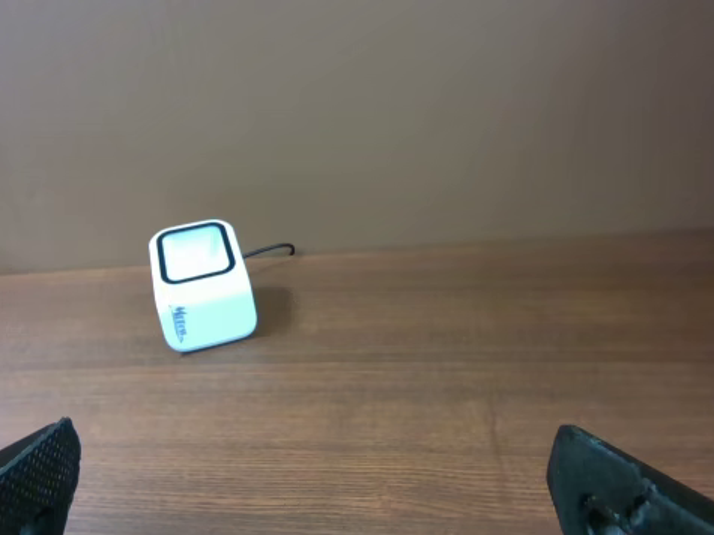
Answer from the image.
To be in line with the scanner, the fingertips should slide 107 millimetres left.
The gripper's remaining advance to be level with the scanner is 338 millimetres.
